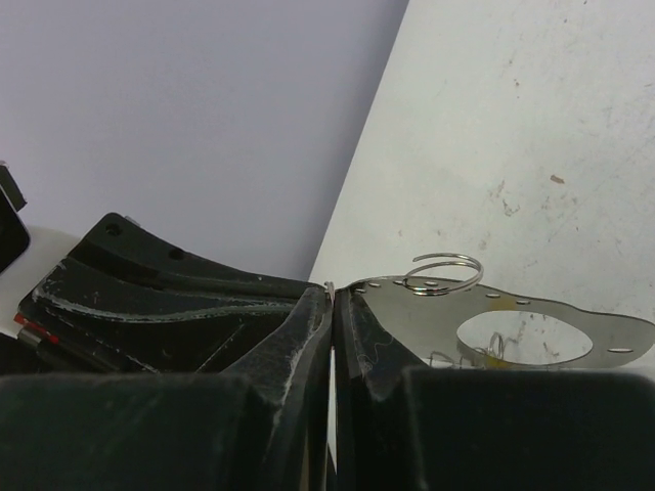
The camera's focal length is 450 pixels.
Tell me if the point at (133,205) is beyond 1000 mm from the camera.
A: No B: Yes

A

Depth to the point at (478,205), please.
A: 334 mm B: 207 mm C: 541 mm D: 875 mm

A

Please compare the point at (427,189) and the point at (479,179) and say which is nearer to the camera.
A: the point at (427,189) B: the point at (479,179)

B

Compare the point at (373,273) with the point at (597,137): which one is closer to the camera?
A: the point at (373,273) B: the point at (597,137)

B

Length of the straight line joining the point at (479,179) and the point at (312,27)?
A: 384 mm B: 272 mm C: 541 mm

A

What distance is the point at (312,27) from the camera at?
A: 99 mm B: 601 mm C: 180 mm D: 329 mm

B

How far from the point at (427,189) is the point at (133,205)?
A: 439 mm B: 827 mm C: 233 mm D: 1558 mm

A

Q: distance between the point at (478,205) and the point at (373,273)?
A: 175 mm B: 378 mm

A

